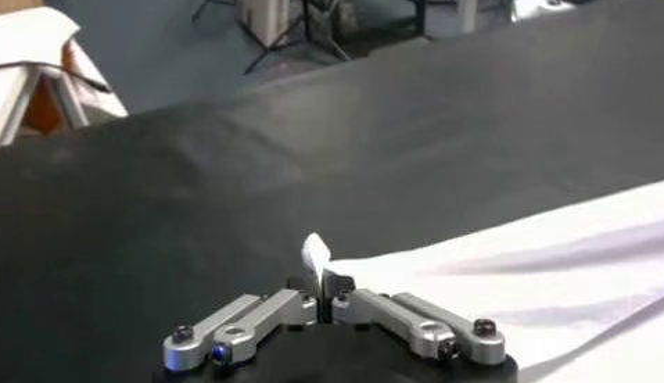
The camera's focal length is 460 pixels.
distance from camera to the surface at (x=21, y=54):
0.686 metres.
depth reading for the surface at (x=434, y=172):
0.386 metres.
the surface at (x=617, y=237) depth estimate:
0.285 metres.
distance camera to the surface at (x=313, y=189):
0.381 metres.
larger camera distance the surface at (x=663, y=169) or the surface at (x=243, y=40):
The surface at (x=243, y=40).
